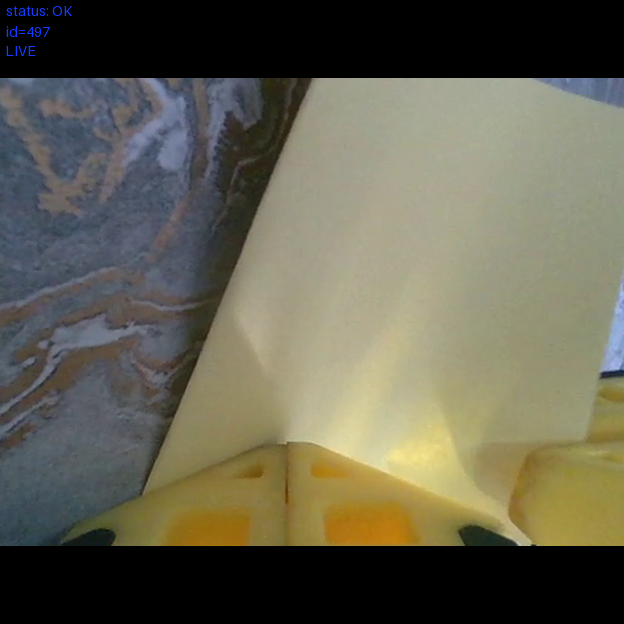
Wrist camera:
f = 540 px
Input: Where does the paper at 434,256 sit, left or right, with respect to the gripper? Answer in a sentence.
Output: Pretty sure it's right.
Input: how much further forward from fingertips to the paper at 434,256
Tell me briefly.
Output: Looks like 28mm.
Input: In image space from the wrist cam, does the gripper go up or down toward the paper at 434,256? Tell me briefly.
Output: Up, in its own frame.
